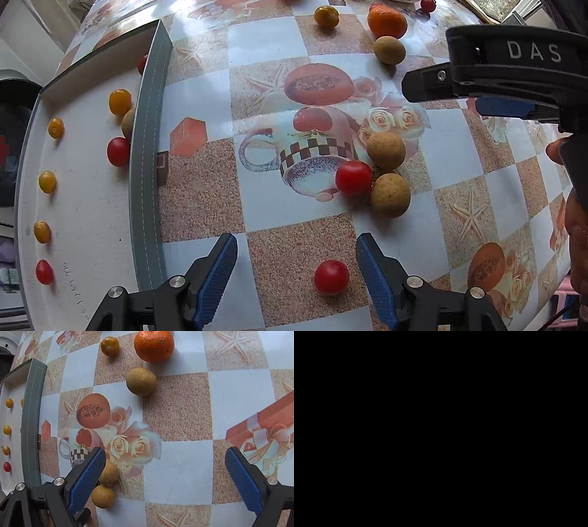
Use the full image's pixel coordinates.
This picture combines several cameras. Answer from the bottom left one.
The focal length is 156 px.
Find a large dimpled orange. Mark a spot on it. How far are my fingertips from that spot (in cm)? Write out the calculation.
Where the fingertips would meet: pixel (166, 448), depth ≈ 12.9 cm
Large dimpled orange: pixel (154, 344), depth ≈ 12.7 cm
Forward = object depth - fingertip depth = 12.7 - 12.9 = -0.2 cm
Right of the fingertips ≈ -1.0 cm
Down from the fingertips ≈ -9.0 cm
Distance = √(forward² + right² + down²) = √((-0.2)² + (-1.0)² + (-9.0)²) = 9.1 cm
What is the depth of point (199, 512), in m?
0.120
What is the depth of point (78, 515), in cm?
11.4
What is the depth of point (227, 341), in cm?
14.3
